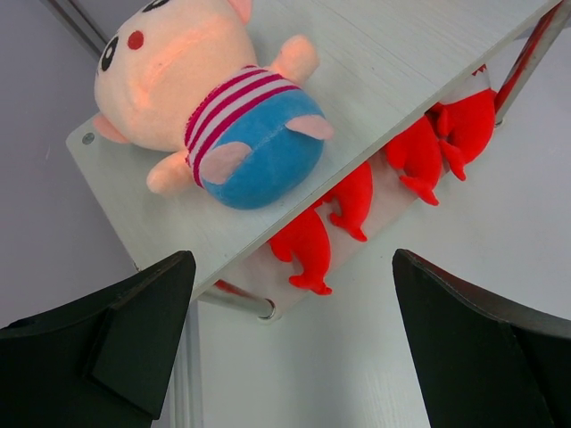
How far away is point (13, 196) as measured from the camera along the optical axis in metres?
0.384

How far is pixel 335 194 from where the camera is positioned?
1.695 ft

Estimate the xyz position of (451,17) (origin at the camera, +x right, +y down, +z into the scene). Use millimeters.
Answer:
(134, -163, 285)

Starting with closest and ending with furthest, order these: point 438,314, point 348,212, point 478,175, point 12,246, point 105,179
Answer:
point 438,314 → point 105,179 → point 12,246 → point 348,212 → point 478,175

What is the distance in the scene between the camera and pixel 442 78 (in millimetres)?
267

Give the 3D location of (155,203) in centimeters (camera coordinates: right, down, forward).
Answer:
(-10.6, -0.8, 27.4)

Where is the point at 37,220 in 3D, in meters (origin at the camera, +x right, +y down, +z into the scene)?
(-0.301, 0.007, 0.409)

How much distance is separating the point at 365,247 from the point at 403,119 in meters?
0.348

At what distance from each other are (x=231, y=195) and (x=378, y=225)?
1.180ft

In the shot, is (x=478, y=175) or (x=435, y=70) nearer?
(x=435, y=70)

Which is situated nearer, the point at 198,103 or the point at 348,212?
the point at 198,103

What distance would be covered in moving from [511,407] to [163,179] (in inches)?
7.75

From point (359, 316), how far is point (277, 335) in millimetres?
135

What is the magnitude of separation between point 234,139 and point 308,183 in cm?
7.9

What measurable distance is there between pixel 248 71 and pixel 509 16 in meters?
0.222

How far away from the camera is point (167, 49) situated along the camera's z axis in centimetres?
19.9

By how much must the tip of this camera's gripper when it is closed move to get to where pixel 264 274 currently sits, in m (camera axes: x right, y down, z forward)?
(-0.040, 0.072, 0.381)

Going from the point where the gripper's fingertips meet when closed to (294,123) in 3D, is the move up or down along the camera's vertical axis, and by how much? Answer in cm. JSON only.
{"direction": "up", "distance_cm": 7.0}

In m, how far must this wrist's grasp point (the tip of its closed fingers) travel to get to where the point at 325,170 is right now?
0.123

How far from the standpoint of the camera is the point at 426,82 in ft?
0.880

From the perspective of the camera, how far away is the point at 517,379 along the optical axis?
0.217 feet

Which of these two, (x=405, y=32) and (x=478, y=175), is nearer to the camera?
(x=405, y=32)

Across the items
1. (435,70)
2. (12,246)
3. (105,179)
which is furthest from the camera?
(12,246)

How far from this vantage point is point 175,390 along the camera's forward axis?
1.889 ft

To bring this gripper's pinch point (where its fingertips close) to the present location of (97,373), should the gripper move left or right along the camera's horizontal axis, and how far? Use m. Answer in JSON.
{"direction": "left", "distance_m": 0.045}

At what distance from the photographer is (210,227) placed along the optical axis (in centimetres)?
25.9

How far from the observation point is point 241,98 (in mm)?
201
